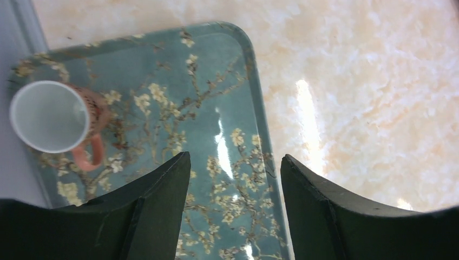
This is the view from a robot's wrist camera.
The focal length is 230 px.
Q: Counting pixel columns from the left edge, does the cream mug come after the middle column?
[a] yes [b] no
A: b
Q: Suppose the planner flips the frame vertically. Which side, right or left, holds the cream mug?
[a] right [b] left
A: b
